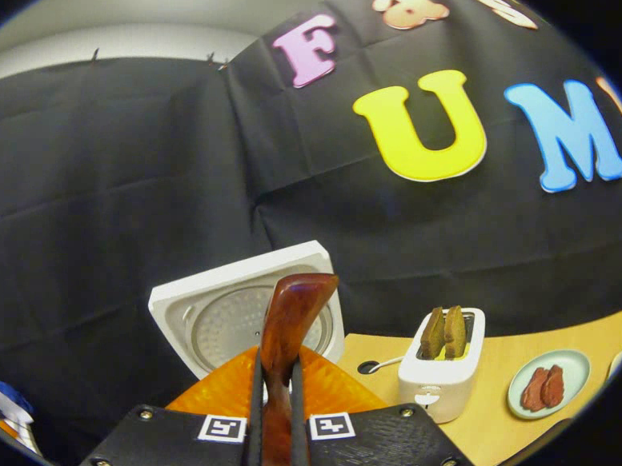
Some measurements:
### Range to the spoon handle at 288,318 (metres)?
Approx. 0.099 m.

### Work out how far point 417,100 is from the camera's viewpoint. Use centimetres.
Approx. 57.1 cm.

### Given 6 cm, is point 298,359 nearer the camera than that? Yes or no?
No.

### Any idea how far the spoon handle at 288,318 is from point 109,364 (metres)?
Approx. 0.915 m.

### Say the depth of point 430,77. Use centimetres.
Approx. 51.9 cm.

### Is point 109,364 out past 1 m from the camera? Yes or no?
No.

